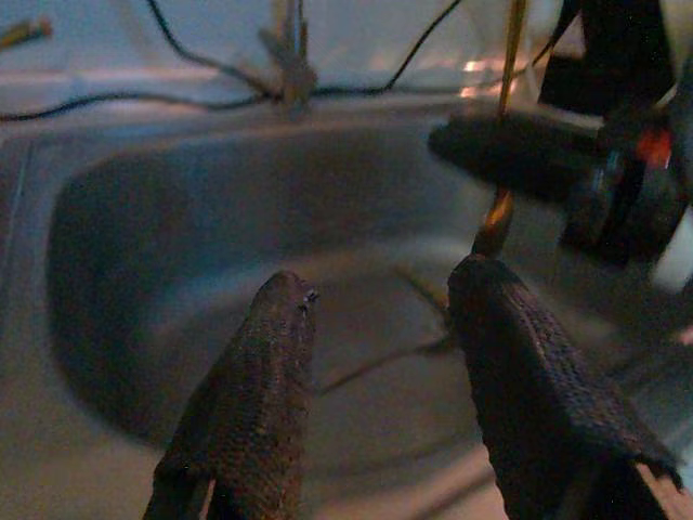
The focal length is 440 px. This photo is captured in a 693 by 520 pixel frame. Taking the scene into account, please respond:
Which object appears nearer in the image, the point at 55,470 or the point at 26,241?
the point at 55,470

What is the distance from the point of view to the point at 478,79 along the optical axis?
0.638 m

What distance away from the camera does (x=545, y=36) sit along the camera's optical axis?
1.801 feet

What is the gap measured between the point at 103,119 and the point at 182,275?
0.167 meters

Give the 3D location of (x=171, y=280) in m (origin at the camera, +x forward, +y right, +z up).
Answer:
(0.442, -0.176, -0.014)

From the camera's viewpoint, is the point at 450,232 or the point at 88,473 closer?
the point at 88,473

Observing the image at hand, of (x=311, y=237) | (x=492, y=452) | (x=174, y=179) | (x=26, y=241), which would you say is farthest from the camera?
(x=311, y=237)

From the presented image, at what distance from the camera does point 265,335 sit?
74mm

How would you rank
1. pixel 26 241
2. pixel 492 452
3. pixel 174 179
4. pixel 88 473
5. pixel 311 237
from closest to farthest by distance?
1. pixel 492 452
2. pixel 88 473
3. pixel 26 241
4. pixel 174 179
5. pixel 311 237

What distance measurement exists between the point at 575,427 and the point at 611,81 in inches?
21.58

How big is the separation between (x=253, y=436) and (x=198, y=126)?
0.425m

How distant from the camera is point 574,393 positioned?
61 mm

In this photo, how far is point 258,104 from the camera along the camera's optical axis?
49.3cm

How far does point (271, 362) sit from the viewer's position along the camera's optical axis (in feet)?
0.227

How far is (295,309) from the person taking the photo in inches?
3.31

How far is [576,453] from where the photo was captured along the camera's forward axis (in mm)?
57

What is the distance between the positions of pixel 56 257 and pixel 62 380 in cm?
12.1

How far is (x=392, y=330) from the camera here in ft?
1.570

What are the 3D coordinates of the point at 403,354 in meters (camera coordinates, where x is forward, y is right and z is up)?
(0.452, 0.057, -0.091)

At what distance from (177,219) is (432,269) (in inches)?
12.38

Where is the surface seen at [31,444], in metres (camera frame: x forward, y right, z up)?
(0.130, -0.093, -0.053)

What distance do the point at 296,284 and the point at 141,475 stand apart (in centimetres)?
7.7

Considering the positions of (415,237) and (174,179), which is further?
(415,237)
